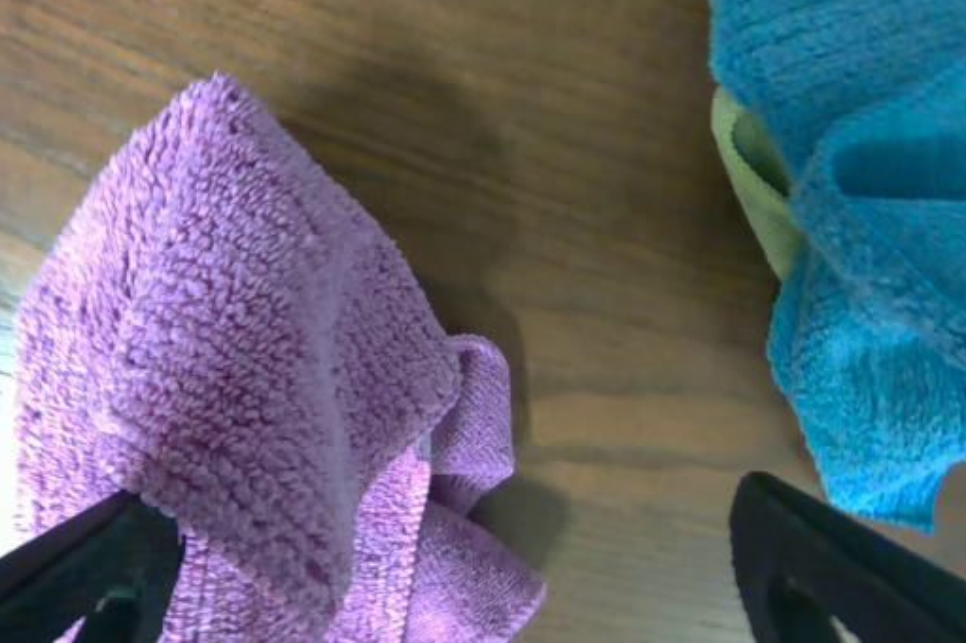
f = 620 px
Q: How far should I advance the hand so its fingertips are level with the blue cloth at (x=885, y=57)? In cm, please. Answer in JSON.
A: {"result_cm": 10.0}
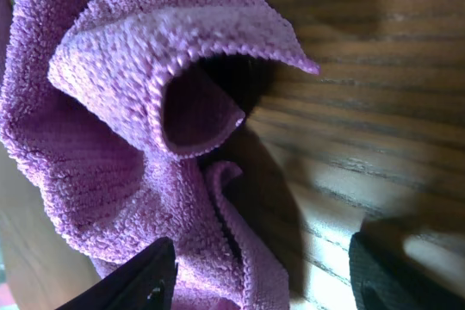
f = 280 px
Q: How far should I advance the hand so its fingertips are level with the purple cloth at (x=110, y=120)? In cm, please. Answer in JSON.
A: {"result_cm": 1.2}
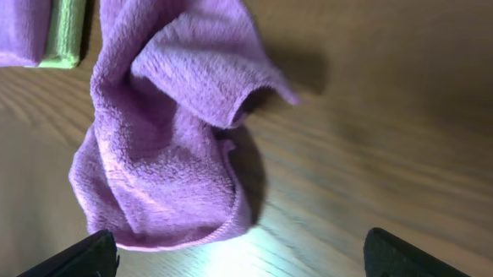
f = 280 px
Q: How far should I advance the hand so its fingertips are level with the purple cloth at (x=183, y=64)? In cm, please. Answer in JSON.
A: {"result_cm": 10.1}
